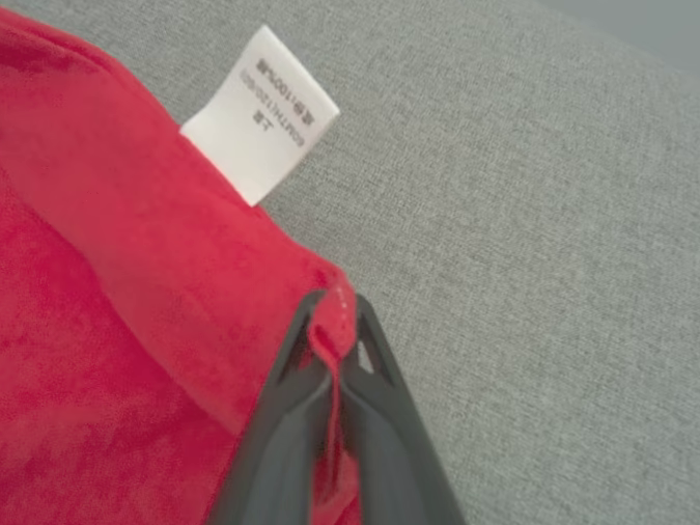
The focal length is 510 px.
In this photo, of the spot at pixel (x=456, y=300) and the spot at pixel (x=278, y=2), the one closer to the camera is the spot at pixel (x=456, y=300).
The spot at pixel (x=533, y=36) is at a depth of 253 mm.
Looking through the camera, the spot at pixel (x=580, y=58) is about 255 mm away.
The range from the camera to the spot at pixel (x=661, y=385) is 182 mm.
